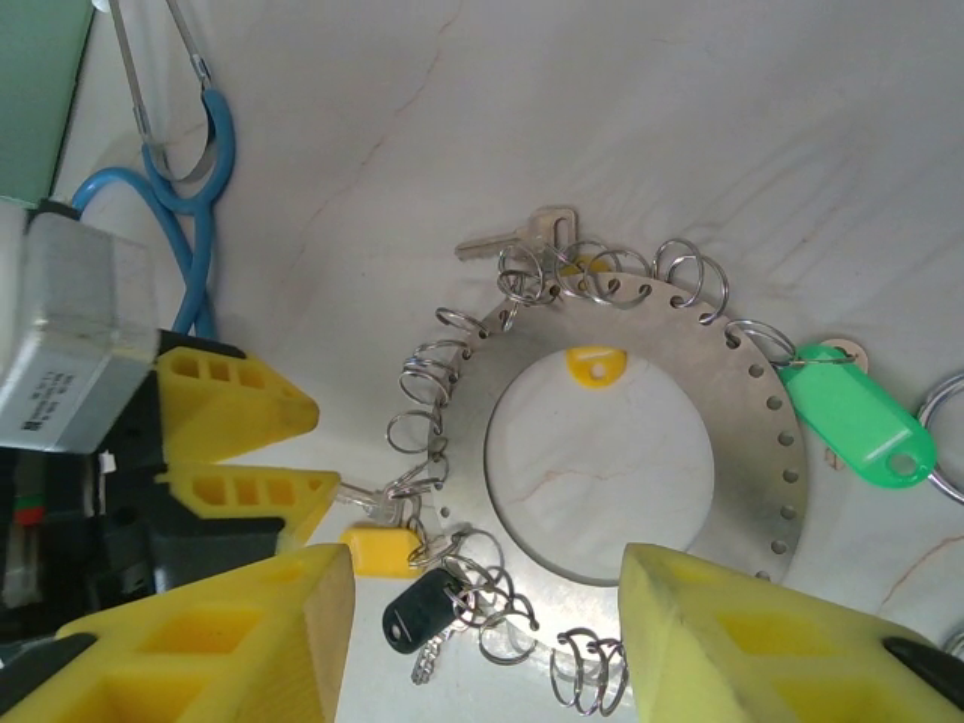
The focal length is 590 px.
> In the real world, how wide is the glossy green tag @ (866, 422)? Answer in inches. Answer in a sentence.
Width-wise, the glossy green tag @ (866, 422) comes in at 0.9 in.
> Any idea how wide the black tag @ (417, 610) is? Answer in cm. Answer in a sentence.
The width of the black tag @ (417, 610) is 2.2 cm.
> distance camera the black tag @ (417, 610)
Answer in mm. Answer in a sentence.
The z-distance from the camera to the black tag @ (417, 610) is 239 mm.
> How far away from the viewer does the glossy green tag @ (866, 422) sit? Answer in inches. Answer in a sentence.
The glossy green tag @ (866, 422) sits 6.7 in from the camera.
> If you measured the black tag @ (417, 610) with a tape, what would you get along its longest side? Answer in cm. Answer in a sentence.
The real-world length of the black tag @ (417, 610) comes to approximately 4.0 cm.
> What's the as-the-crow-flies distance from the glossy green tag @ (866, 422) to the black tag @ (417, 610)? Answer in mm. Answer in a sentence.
Taking depth into account, the glossy green tag @ (866, 422) and the black tag @ (417, 610) are 174 mm apart.
